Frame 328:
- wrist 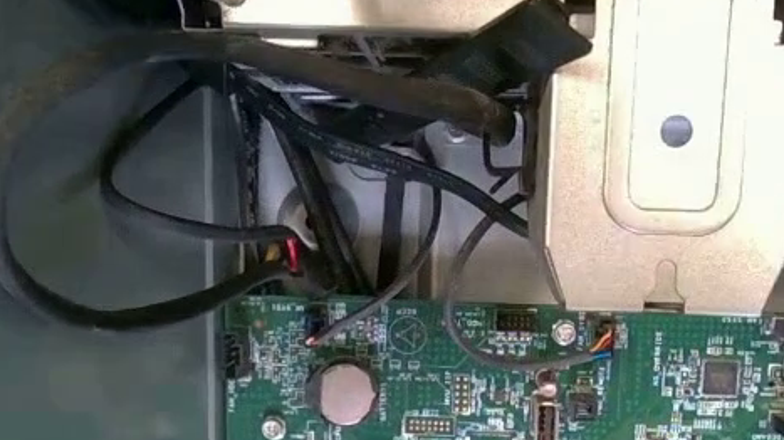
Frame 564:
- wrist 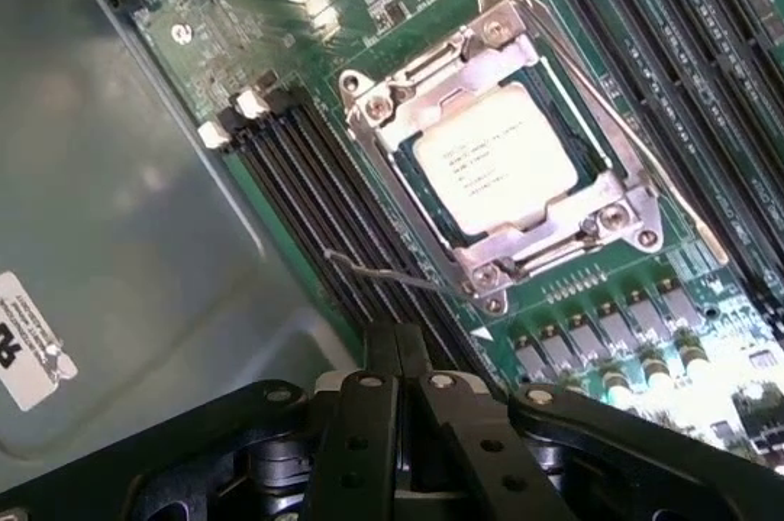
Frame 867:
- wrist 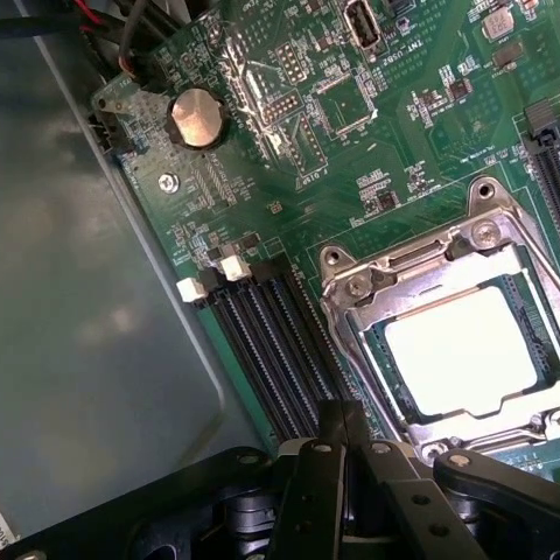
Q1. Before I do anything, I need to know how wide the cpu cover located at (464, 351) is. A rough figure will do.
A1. 0.04m

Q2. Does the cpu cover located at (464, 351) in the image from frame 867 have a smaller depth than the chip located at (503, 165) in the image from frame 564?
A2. Yes

